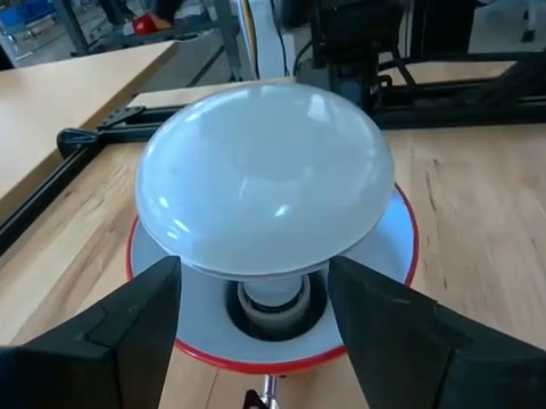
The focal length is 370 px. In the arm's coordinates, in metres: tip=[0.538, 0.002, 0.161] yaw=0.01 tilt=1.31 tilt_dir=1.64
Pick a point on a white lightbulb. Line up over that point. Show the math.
White lightbulb: at (265, 175)
Where the gripper would land: (256, 272)
Error right in the picture ~ 0.007 m
Error up in the picture ~ 0.028 m
Picture right, in the arm's axes = (cos(yaw), sin(yaw)) = (cos(0.01), sin(0.01)) = (1.000, 0.010)
Picture up, in the arm's axes = (-sin(yaw), cos(yaw)) = (-0.010, 1.000)
Move = error right * picture right + error up * picture up = 0.007 * (1.000, 0.010) + 0.028 * (-0.010, 1.000) = (0.007, 0.028) m
Target = tip + move = (0.538, 0.002) + (0.007, 0.028) = (0.545, 0.030) m
Length of the move = sqrt(0.007**2 + 0.028**2) = 0.029 m
Lined up already (within 0.02 m)? 0.029 >= 0.02, so no
